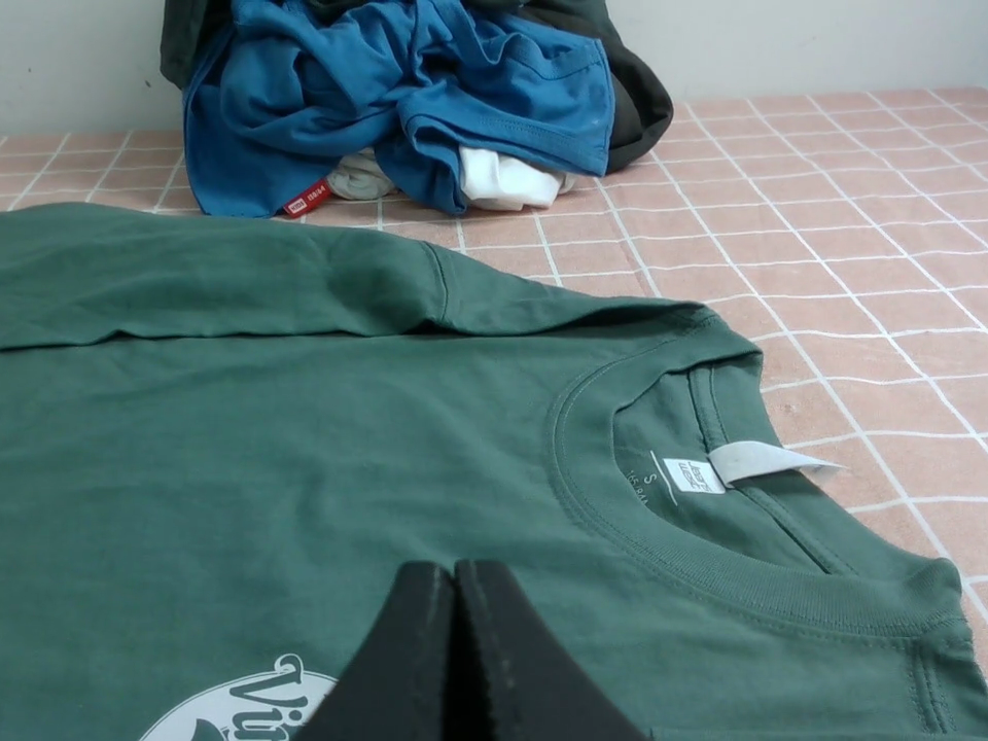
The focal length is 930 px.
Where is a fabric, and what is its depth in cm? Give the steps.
Pixel: (419, 80)
Opposite edges: (184, 108), (612, 108)
Apparent size = 612 − 184 = 428 px
Real size ≈ 26.3 cm
Depth = focal length × real size / apparent size = 930 × 26.3 / 428 = 57.1 cm
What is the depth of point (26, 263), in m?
0.493
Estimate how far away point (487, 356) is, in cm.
43.1
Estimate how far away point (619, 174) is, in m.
0.623
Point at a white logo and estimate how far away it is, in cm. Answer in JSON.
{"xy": [254, 708], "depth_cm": 27.9}
